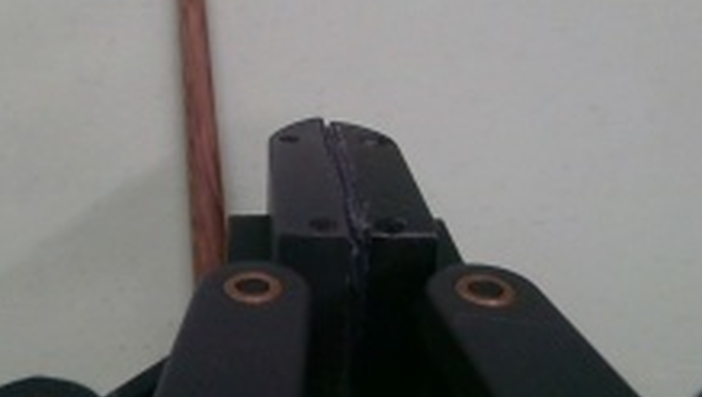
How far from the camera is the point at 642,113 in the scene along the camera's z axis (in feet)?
0.607

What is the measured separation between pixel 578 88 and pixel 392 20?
0.163ft

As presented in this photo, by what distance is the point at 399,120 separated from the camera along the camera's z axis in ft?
0.545

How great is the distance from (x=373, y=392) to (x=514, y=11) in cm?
13.1

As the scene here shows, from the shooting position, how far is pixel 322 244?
8.0cm

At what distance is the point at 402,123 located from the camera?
16.6 cm

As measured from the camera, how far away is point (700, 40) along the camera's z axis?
201mm

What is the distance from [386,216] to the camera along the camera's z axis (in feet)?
0.279

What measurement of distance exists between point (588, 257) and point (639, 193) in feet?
0.078

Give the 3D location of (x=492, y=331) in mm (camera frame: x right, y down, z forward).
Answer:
(13, 13, 70)

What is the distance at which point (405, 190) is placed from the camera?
91 millimetres

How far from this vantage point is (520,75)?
180 millimetres

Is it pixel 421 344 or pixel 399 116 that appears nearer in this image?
pixel 421 344

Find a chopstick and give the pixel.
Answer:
(197, 59)

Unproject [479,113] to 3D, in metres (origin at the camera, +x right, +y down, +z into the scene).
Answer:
(0.030, -0.021, 0.172)

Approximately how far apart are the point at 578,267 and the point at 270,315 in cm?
11.0

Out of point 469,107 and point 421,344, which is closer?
point 421,344
